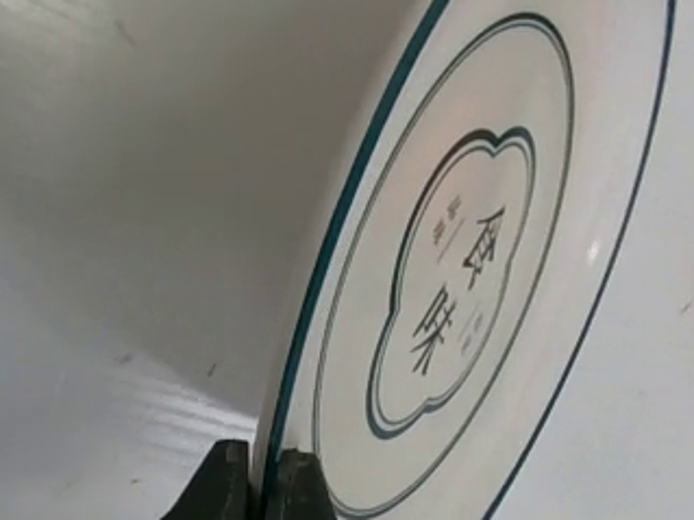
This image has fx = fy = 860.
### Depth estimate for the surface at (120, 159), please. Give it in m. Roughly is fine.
Maybe 0.19 meters.

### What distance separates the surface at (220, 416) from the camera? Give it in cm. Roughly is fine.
Roughly 23 centimeters.

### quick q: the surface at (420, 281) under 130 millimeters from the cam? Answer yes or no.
no

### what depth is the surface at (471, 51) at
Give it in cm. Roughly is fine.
Maybe 17 centimeters.

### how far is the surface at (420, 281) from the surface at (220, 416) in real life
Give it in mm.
About 73 millimeters, straight-line.

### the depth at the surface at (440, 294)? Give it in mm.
About 196 millimeters from the camera.

